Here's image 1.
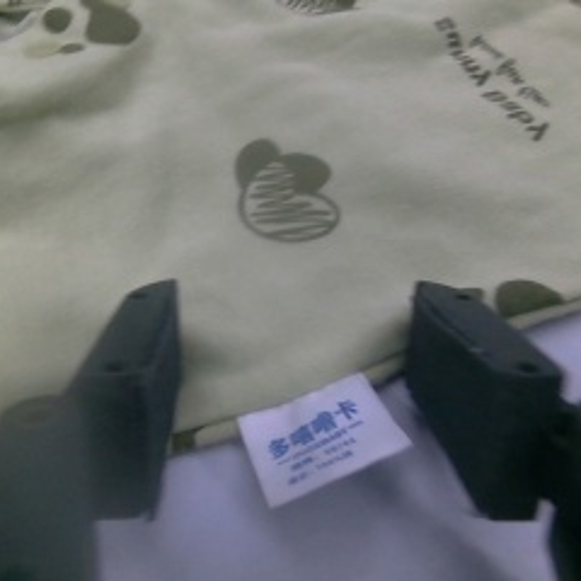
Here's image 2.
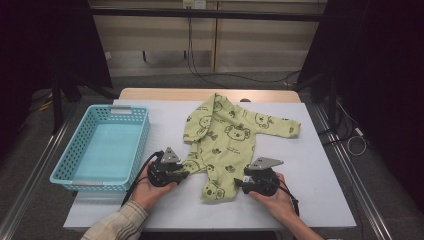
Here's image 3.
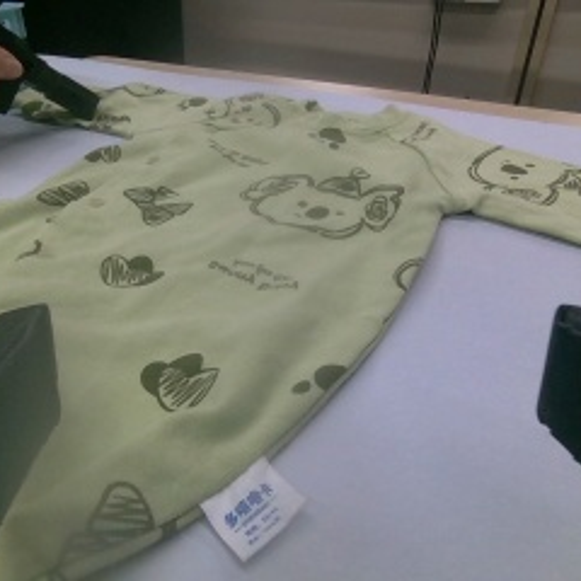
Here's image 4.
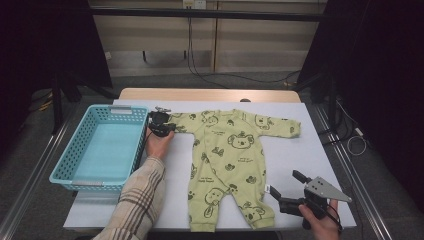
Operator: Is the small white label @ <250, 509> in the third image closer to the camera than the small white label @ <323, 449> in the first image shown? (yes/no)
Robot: no
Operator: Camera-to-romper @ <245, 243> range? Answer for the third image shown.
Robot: roughly 27.2 cm
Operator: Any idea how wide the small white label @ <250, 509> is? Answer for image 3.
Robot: roughly 2.4 cm
